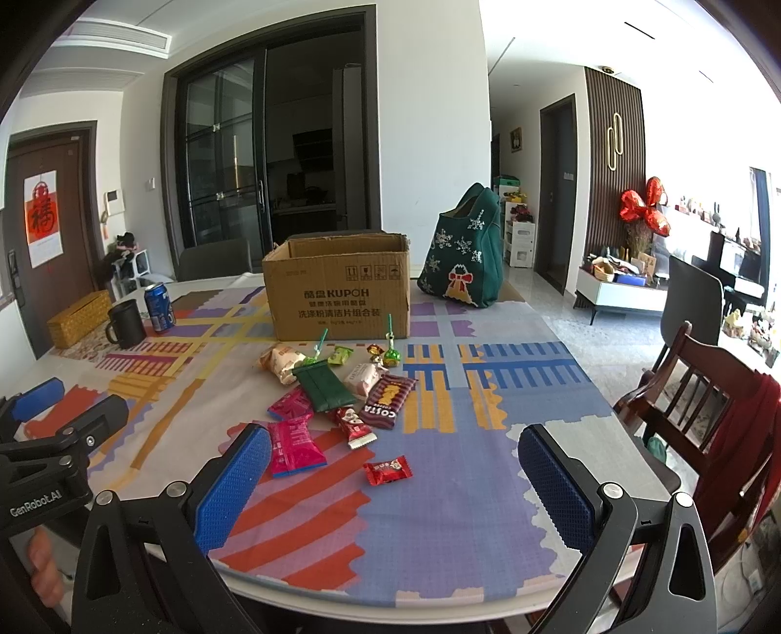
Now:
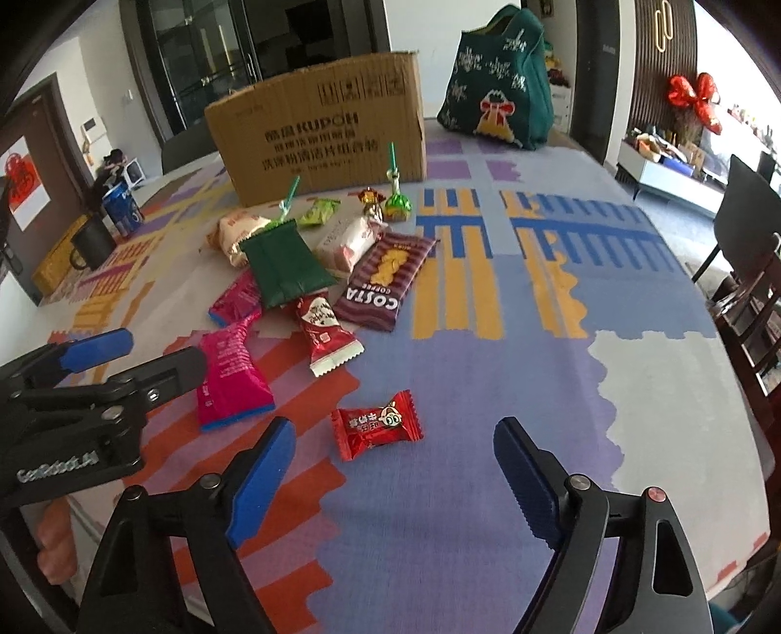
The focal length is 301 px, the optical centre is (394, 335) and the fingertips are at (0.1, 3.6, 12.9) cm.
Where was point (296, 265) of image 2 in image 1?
[333, 389]
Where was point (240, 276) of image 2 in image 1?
[292, 391]
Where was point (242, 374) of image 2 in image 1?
[308, 444]
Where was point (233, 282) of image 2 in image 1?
[287, 393]
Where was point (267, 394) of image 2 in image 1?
[322, 457]
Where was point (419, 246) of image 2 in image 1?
[406, 383]
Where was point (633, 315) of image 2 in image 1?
[541, 412]
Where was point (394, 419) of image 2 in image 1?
[398, 466]
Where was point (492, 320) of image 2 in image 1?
[449, 423]
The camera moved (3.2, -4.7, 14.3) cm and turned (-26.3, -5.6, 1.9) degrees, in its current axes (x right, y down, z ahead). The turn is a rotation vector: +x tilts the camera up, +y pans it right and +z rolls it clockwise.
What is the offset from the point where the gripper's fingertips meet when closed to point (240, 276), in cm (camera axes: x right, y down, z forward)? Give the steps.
Same point in image 1: (292, 391)
Lens distortion: too large to triangulate
Depth: about 21.7 cm
Right of the camera: about -12.4 cm
Down from the camera: about -4.8 cm
Offset = (right, down, depth) - fingertips = (-12.4, -4.8, 21.7) - (0.1, 3.6, 12.9) = (-12.5, -8.4, 8.8) cm
Would the fingertips close on that exact spot? no
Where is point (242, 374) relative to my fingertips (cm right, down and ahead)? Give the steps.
Same point in image 1: (308, 444)
Lens distortion: significant, but it mostly cancels in the depth
Without the rotation = (308, 444) rotated by (26.3, 5.6, -1.9) degrees = (344, 303)
Parallax in x = 344 - 242 = 102 px
Pixels from centre = 344 - 394 = -50 px
Depth = (focal length * move right - pixels from centre * move ahead) / parallax = (301 * 3.2 - (-50) * 14.3) / 102 = (963.2 - (-715)) / 102 = 1678.2 / 102 = 16.5 cm
Right of the camera: about -9.2 cm
Down from the camera: about 2.3 cm
Offset = (right, down, depth) - fingertips = (-9.2, 2.3, 16.5) - (0.1, 3.6, 12.9) = (-9.3, -1.3, 3.6) cm
Would the fingertips close on that exact spot? no
